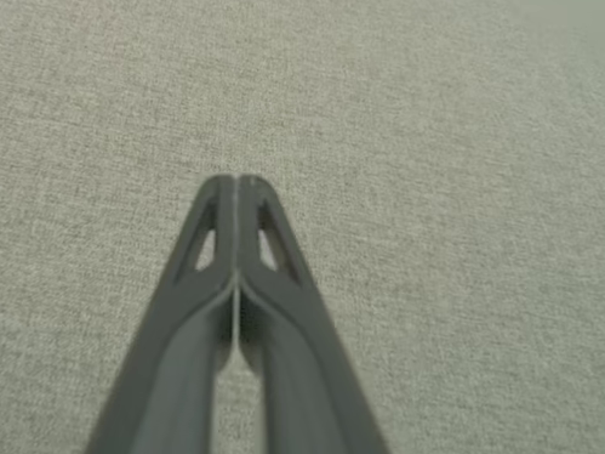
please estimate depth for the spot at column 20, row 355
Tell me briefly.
Close to 15.3 cm.

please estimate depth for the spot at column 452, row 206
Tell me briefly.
Close to 23.9 cm.

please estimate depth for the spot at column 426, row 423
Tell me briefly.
Close to 18.4 cm.

